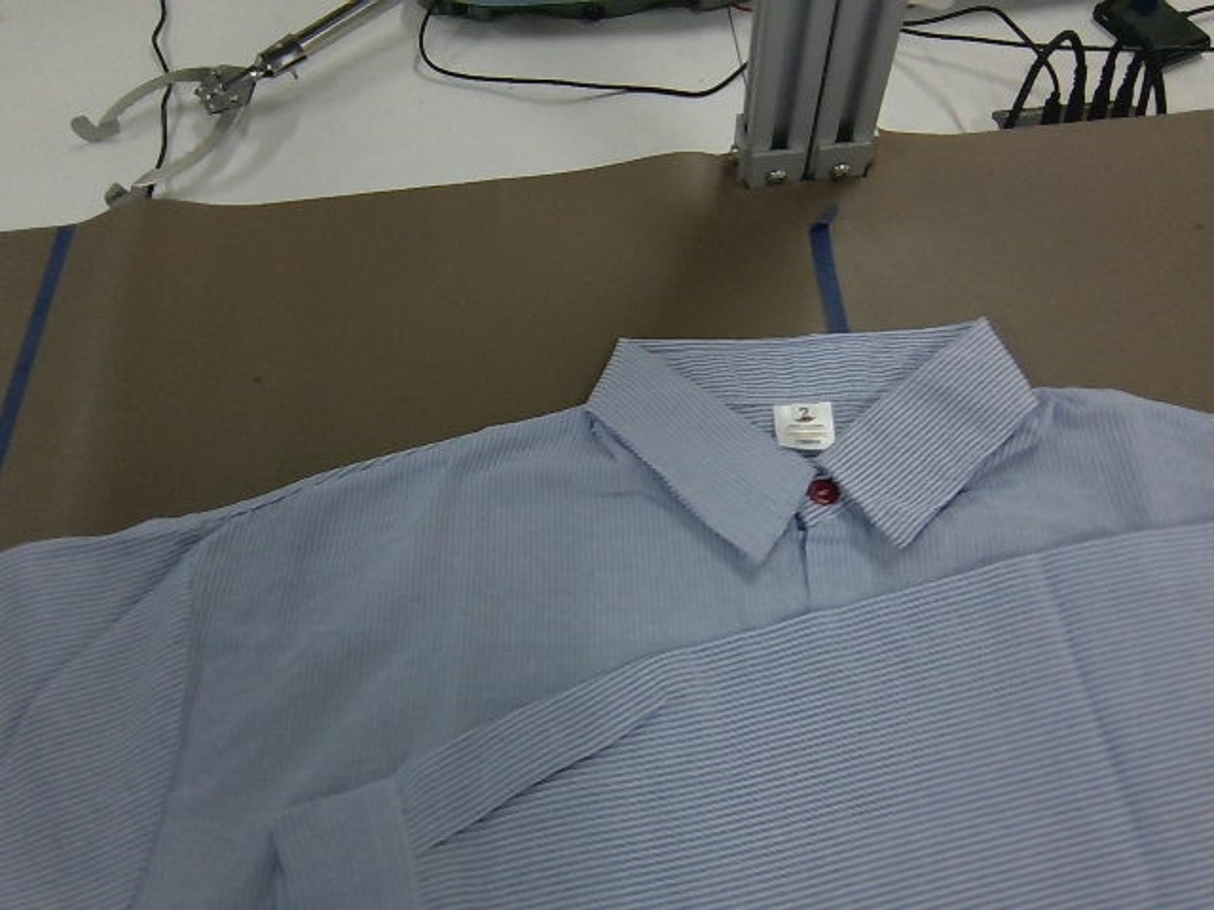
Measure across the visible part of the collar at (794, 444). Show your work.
Real size ≈ 15.8 cm
Opposite edges: (636, 453), (1011, 433)
Size in the image = sqrt((1011 - 636)^2 + (453 - 433)^2) = 376 px
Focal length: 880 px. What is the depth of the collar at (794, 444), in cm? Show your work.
Distance from the camera = focal length * real size / size in the image = 880 * 15.8 / 376 = 37.0 cm
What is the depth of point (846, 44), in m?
0.38
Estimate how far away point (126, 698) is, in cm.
34.4
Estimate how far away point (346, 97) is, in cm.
67.0
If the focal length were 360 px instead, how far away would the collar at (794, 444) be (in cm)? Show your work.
Distance from the camera = focal length * real size / size in the image = 360 * 15.8 / 376 = 15.1 cm
